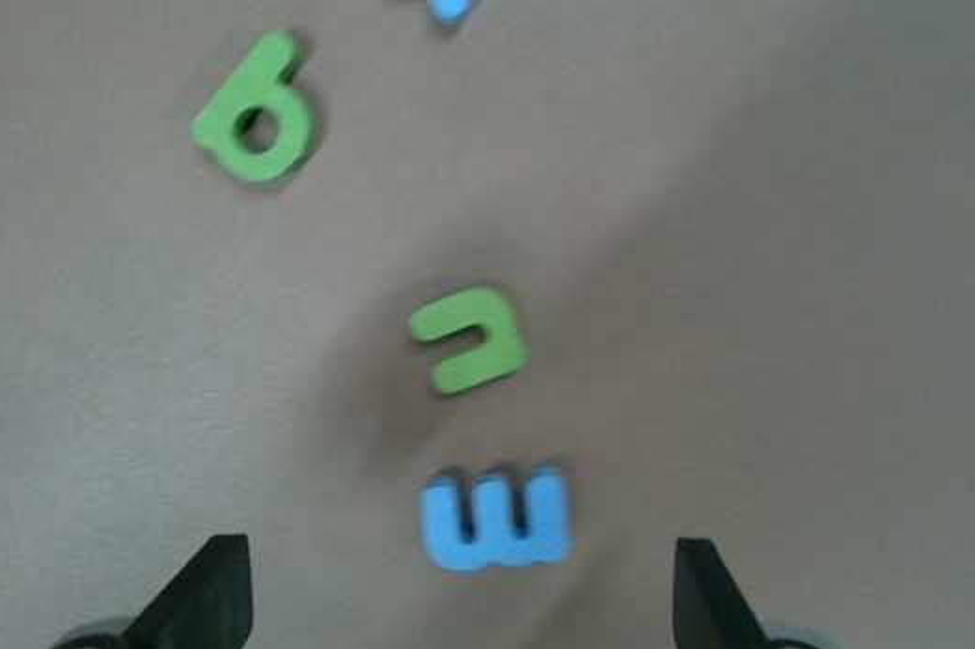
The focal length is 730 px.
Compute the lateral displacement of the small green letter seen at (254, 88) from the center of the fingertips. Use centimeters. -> Seen from the wrist camera, the small green letter seen at (254, 88) is offset from the fingertips by 4.9 centimeters left.
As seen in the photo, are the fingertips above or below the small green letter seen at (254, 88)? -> In the photo, the fingertips are below the small green letter seen at (254, 88).
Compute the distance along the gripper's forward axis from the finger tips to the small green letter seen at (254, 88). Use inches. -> The approach depth from the fingertips to the small green letter seen at (254, 88) is about 0.6 inches.
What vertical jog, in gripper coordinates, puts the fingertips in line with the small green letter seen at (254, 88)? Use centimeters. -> The TCP, moving up or down in the gripper frame to center on the small green letter seen at (254, 88), needs to go 11.2 centimeters up.
